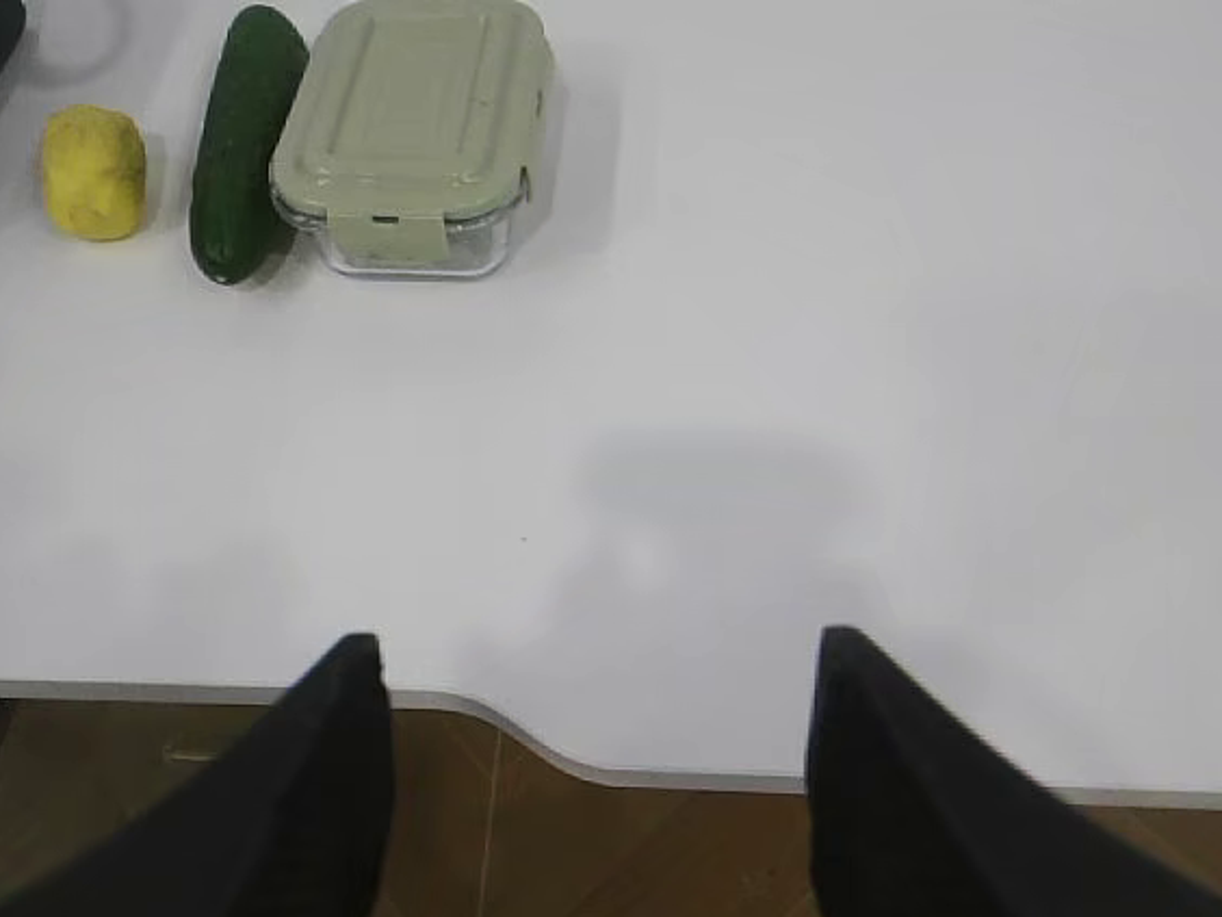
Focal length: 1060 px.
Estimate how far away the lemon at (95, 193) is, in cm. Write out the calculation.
Actual size: about 5.8 cm
Endpoints: (95, 107), (95, 241)
Size in the image = 241 - 107 = 134 px
Depth = focal length * actual size / size in the image = 1060 * 5.8 / 134 = 45.9 cm
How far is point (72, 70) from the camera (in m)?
0.54
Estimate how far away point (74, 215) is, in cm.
46.5
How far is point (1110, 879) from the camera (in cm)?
7.3
